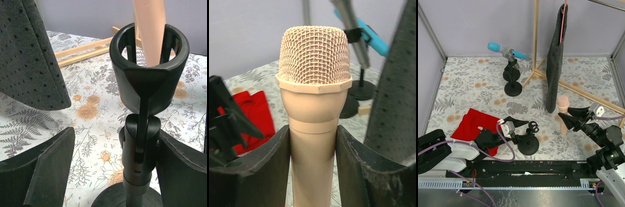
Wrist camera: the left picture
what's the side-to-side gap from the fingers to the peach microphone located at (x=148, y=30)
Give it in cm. 3.8 centimetres to the right or so.
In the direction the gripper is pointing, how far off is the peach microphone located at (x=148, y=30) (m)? About 0.118 metres, forward only.
